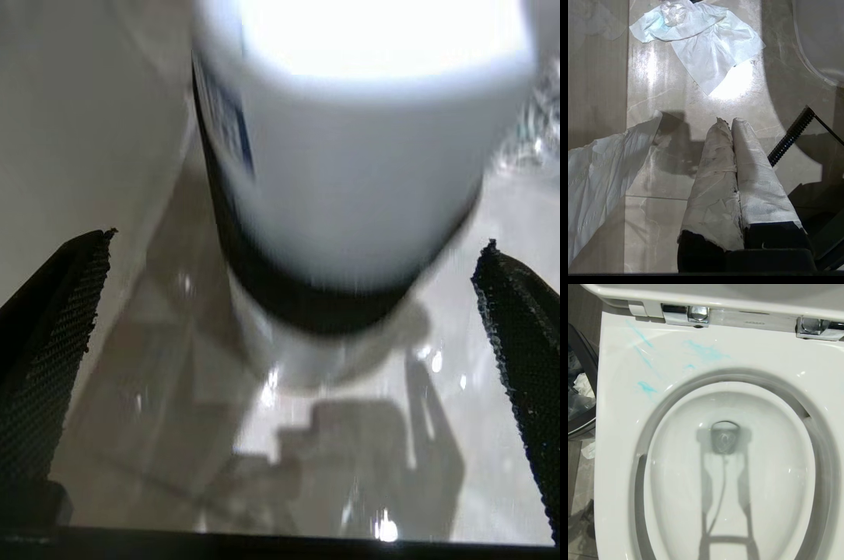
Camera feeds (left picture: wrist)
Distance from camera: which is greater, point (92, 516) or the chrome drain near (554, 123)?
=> the chrome drain near (554, 123)
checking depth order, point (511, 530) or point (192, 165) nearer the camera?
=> point (511, 530)
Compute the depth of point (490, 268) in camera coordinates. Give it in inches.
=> 4.6 inches
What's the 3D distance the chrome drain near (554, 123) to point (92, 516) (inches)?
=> 14.5 inches
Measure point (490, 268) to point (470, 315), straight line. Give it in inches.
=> 7.8 inches
